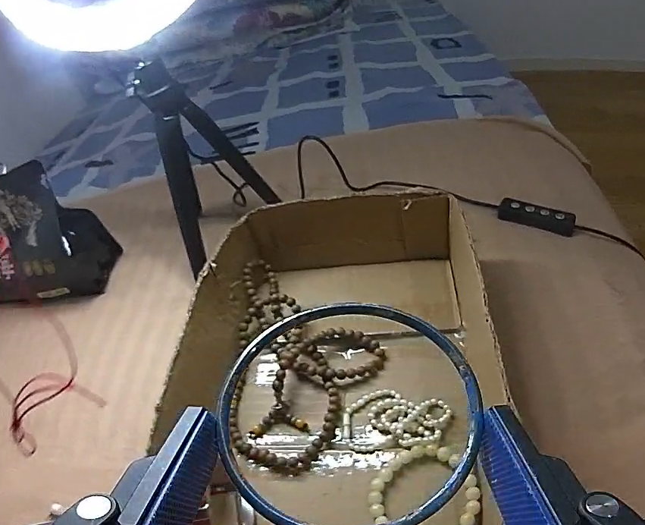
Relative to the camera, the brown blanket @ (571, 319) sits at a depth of 29.6 centimeters.
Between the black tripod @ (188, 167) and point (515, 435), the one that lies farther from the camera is the black tripod @ (188, 167).
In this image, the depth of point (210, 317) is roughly 30.3 centimeters.
